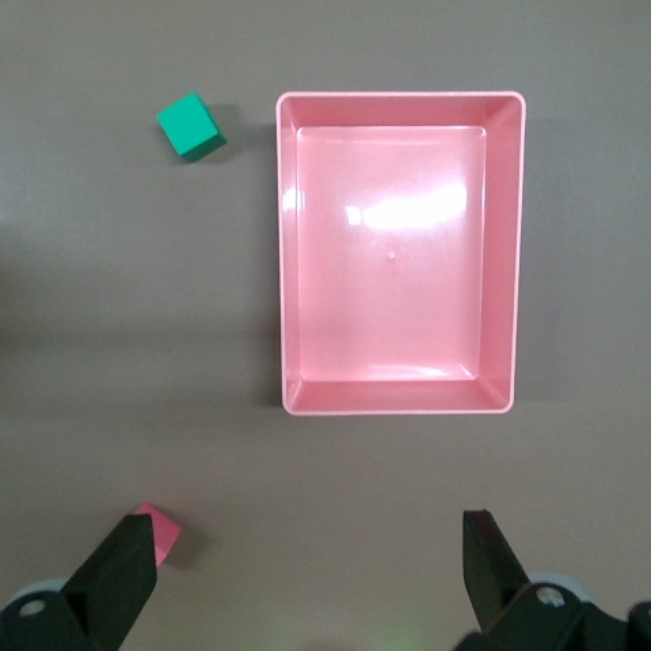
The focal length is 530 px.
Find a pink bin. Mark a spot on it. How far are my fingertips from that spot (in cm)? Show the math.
Where the fingertips would meet: pixel (309, 518), depth ≈ 16.4 cm
Pink bin: pixel (513, 244), depth ≈ 54.1 cm
Forward = object depth - fingertip depth = 54.1 - 16.4 = 37.7 cm
Right of the fingertips ≈ 18.6 cm
Down from the fingertips ≈ -14.5 cm
Straight-line distance = √(forward² + right² + down²) = √(37.7² + 18.6² + (-14.5)²) = 44.5 cm
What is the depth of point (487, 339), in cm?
61.3
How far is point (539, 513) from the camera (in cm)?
67.3
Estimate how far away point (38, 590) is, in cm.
10.9
